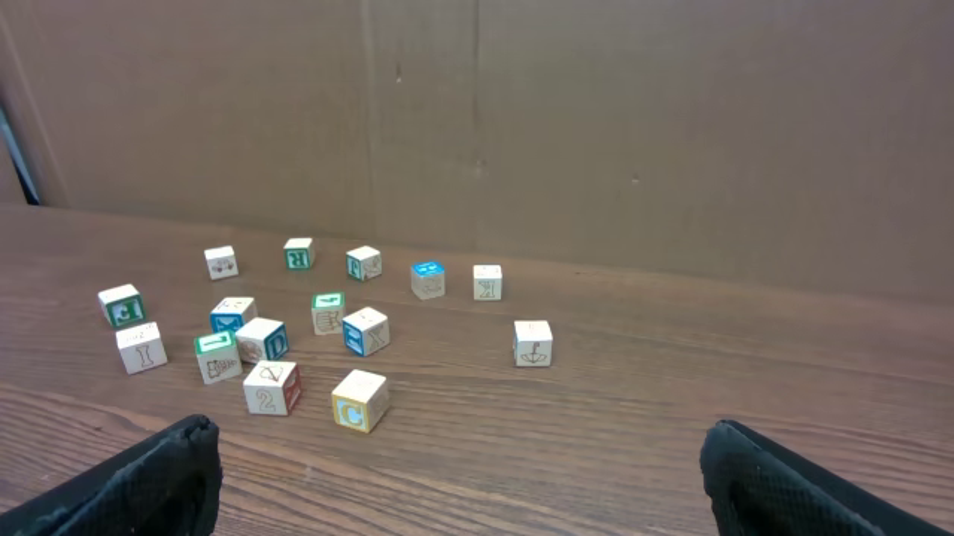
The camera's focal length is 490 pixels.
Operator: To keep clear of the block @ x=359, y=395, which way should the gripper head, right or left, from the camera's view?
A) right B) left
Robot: A
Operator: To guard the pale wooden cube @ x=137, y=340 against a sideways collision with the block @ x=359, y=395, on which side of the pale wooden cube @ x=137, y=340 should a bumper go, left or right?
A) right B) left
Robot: A
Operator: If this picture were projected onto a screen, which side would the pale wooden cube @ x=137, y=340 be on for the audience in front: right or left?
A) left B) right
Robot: A
